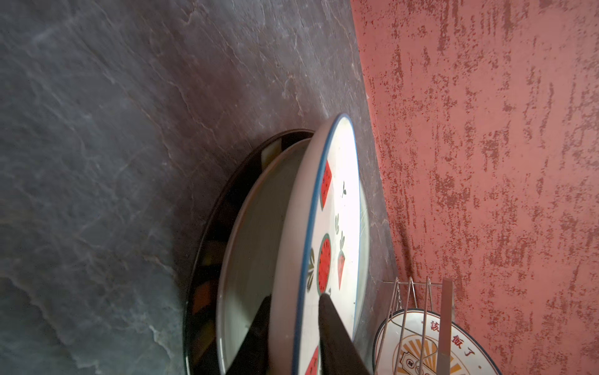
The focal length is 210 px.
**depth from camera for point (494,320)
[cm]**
About 47.2 cm

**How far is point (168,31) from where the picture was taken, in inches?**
About 4.6 in

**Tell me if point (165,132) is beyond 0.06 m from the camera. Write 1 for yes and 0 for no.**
1

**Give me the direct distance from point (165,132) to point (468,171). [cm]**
About 43.9 cm

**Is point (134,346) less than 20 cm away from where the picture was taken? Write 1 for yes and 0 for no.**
1

